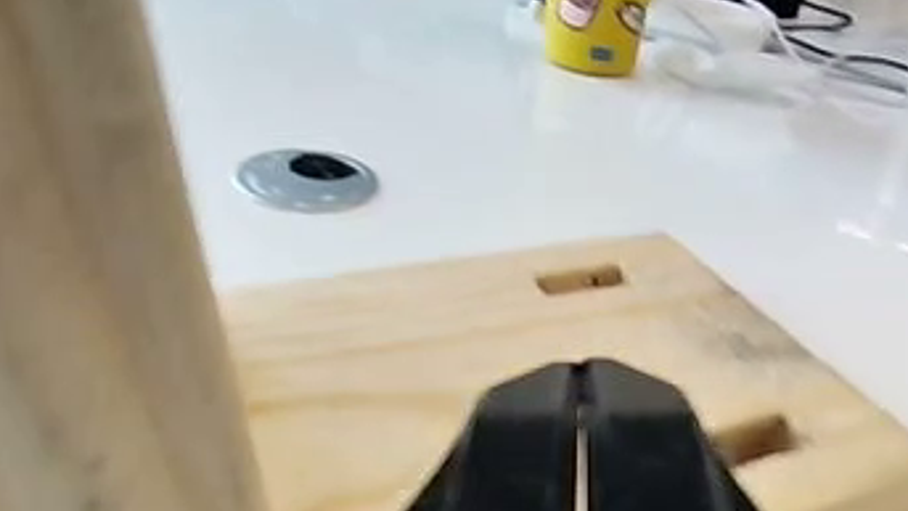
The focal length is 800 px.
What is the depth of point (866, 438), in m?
0.215
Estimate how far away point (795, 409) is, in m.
0.222
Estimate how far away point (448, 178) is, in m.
0.374
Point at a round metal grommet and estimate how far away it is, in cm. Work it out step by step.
Location: (300, 181)
Edge pixels: (236, 180), (377, 180)
Span in pixels = 377 - 236 = 141 px
True span ≈ 5.7 cm
Depth = focal length × true span / span in pixels = 800 × 5.7 / 141 = 32.3 cm
